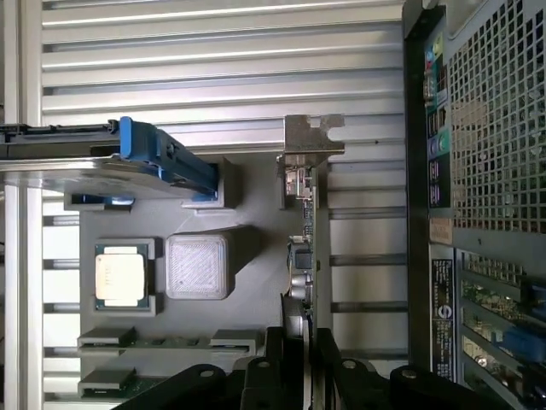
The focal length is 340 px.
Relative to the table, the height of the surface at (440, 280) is 0.019 metres.
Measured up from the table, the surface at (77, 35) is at 0.000 metres.
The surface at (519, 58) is 0.131 metres above the table.
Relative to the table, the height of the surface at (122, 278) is 0.022 metres.
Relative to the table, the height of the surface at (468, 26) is 0.086 metres.
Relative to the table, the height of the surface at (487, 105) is 0.104 metres.
